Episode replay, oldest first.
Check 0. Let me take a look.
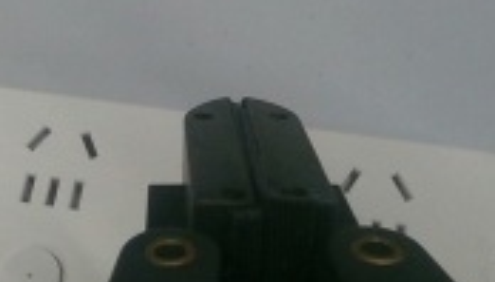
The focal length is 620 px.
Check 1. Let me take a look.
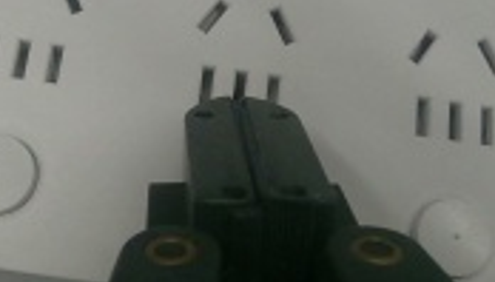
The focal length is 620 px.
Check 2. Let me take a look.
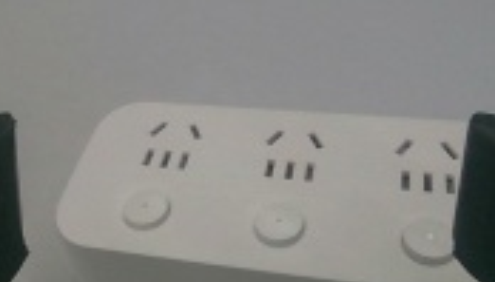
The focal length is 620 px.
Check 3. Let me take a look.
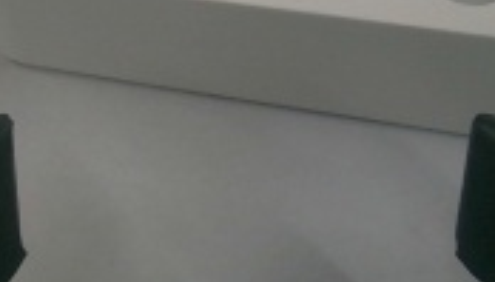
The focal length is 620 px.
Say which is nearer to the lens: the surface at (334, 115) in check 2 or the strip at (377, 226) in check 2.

the strip at (377, 226) in check 2

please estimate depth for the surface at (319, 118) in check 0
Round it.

0.21 metres

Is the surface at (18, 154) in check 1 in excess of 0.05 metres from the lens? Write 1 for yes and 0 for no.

1

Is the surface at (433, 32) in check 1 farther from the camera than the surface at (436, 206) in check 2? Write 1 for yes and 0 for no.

0

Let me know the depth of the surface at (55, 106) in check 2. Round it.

0.28 metres

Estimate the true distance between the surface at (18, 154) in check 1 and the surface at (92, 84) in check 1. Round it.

0.02 metres

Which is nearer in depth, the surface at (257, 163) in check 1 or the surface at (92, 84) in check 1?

the surface at (257, 163) in check 1

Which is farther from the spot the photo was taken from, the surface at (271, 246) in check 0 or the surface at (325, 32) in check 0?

the surface at (325, 32) in check 0

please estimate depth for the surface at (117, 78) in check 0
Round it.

0.20 metres

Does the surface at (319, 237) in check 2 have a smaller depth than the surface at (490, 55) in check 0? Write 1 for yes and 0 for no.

1

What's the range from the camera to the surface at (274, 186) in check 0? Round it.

0.08 metres

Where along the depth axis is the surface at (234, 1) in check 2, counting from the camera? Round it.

0.33 metres

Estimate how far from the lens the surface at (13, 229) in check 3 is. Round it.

0.09 metres

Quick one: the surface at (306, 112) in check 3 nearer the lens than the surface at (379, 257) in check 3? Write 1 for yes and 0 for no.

0

